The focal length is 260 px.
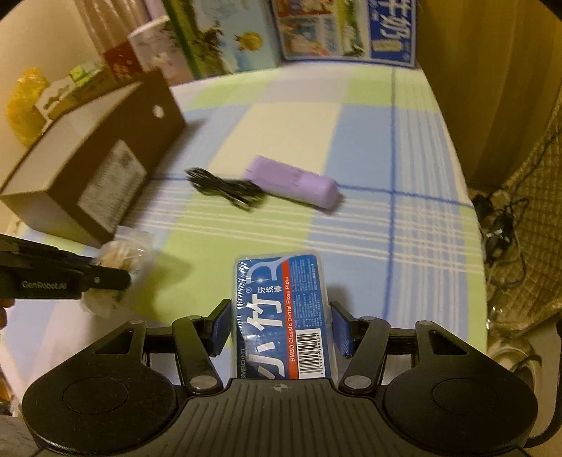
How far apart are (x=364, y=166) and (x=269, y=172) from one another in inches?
4.03

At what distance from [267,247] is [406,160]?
0.601 feet

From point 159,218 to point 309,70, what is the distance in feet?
1.276

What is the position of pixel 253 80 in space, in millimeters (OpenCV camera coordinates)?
(-55, -314, 440)

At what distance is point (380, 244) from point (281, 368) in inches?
5.85

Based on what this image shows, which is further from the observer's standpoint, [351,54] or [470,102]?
[470,102]

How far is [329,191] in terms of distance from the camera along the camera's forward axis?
22.8 centimetres

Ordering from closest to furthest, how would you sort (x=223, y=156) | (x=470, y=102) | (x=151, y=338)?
(x=151, y=338), (x=223, y=156), (x=470, y=102)

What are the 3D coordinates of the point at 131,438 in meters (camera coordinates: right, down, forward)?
(-0.029, 0.038, 0.034)

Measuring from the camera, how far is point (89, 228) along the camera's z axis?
0.789 feet

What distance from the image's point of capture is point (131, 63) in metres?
0.476

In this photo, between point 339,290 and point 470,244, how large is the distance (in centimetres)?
13.2

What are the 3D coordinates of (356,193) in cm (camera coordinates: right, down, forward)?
(7.4, -4.9, 25.0)

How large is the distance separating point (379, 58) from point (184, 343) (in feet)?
1.819

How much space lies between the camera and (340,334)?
0.355 ft

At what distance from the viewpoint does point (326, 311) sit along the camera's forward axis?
0.398ft

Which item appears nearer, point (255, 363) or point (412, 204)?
point (255, 363)

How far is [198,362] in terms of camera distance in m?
0.066

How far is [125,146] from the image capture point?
0.273m

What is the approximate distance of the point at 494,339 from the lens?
0.892ft

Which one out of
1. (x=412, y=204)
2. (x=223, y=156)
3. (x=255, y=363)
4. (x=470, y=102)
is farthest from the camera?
(x=470, y=102)

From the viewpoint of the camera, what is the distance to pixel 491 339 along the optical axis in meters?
0.274

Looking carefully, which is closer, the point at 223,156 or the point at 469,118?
the point at 223,156
